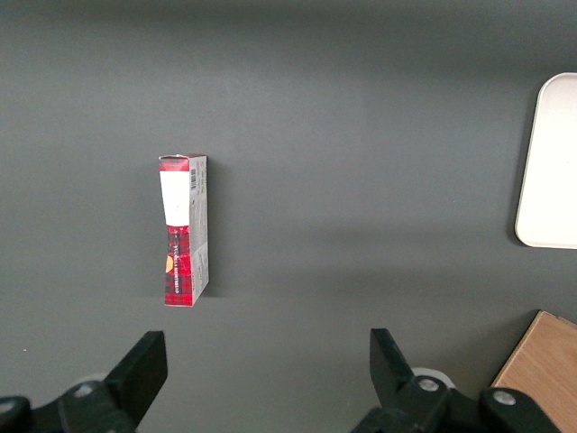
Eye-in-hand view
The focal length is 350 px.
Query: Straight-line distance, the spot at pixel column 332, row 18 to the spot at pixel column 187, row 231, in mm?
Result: Just about 351 millimeters.
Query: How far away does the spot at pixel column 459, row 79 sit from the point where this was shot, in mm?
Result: 497 millimeters.
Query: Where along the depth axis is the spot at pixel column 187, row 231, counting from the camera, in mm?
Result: Around 446 millimeters.
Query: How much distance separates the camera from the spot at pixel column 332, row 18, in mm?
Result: 481 millimeters.
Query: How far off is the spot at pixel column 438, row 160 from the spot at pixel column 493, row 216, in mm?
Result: It comes to 127 millimeters.
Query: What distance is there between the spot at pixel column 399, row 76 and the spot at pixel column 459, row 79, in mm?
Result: Somewhere around 86 millimeters.
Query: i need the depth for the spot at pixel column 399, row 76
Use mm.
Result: 496 millimeters, roughly.
